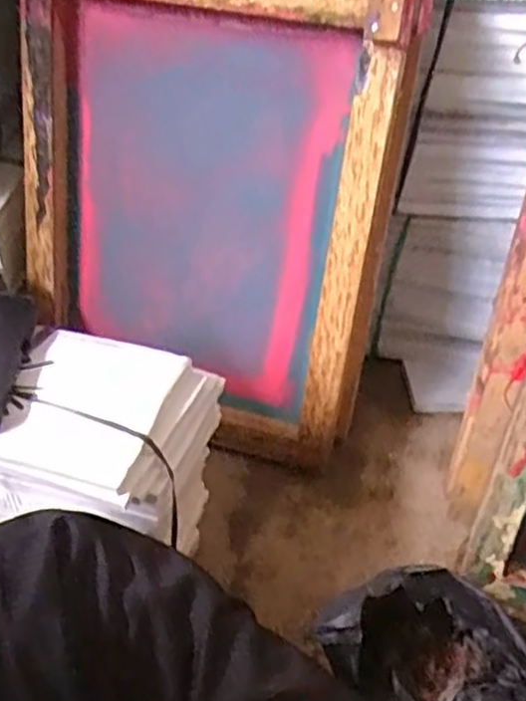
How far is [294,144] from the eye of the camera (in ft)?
2.32

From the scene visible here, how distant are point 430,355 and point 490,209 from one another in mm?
205

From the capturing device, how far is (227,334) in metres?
0.82

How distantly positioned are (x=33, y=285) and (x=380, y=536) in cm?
45.2

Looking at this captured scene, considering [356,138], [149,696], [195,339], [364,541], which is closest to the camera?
[149,696]

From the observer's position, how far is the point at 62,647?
459 mm

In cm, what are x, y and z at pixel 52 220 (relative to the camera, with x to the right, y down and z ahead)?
(-22.4, -13.7, 80.2)

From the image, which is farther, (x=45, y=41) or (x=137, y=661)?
(x=45, y=41)

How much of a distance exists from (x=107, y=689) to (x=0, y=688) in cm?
6.6

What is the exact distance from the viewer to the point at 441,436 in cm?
86.1

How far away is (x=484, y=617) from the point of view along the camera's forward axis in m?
0.58

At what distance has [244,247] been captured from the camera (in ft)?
2.54

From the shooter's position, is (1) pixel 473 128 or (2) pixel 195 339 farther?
(2) pixel 195 339

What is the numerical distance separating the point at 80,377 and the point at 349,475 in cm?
34.1

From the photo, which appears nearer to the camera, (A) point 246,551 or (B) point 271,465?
(A) point 246,551

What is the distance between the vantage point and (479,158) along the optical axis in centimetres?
76.1

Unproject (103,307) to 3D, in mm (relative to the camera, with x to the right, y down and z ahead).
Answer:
(-179, -48, 838)

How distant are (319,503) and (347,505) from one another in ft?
0.10

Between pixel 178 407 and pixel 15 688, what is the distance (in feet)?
0.76

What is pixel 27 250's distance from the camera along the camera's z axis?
78.6cm

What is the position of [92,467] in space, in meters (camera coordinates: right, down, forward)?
(-0.121, 0.083, 0.519)

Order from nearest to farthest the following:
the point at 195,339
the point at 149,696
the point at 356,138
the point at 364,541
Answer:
the point at 149,696 < the point at 356,138 < the point at 364,541 < the point at 195,339

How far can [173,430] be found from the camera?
56.8cm
